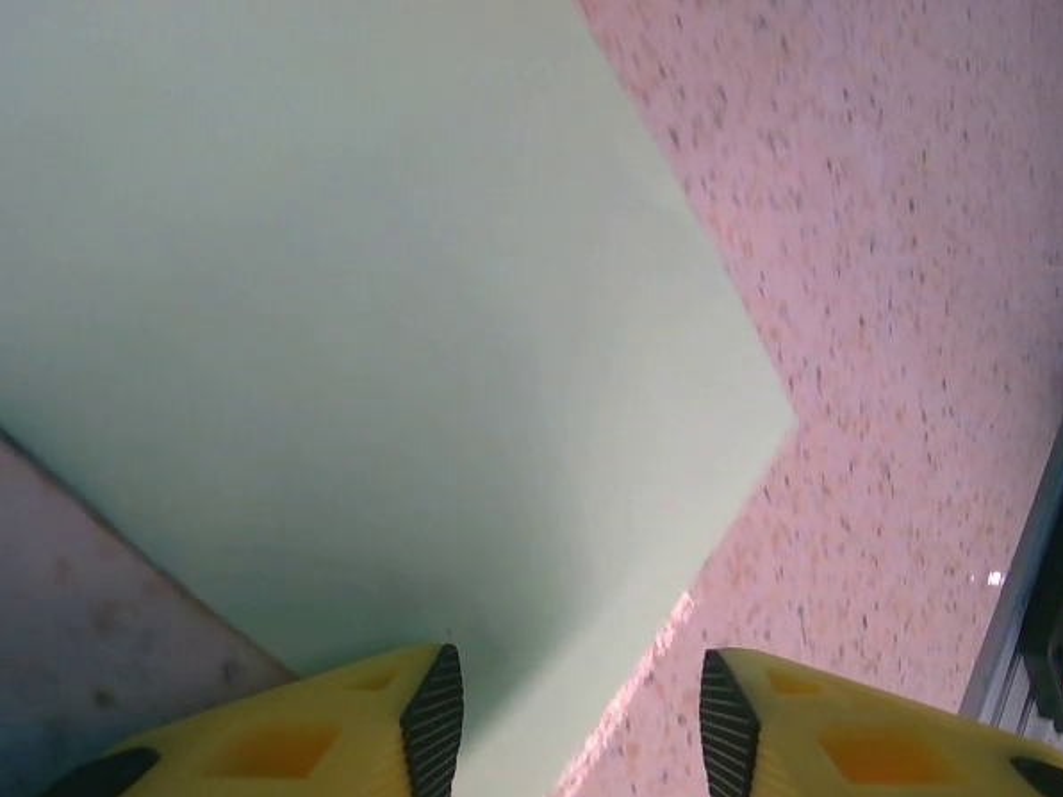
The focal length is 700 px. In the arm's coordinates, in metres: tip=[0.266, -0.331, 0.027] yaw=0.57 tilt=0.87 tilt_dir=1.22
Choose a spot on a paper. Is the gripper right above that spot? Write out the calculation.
Paper: at (375, 321)
Where the gripper would land: (502, 651)
Gap right in the picture ≈ -0.021 m
Gap up in the picture ≈ 0.048 m
Picture right, in the arm's axes = (cos(yaw), sin(yaw)) = (cos(0.57), sin(0.57)) = (0.842, 0.540)
Picture up, in the arm's axes = (-sin(yaw), cos(yaw)) = (-0.540, 0.842)
Move = gap right × picture right + gap up × picture up = -0.021 × (0.842, 0.540) + 0.048 × (-0.540, 0.842) = (-0.044, 0.029) m
Target = tip + move = (0.266, -0.331) + (-0.044, 0.029) = (0.222, -0.302) m
Distance to move = √((-0.044)² + 0.029²) = 0.053 m
Lined up (within 0.02 m)? 0.053 ≥ 0.02, so no
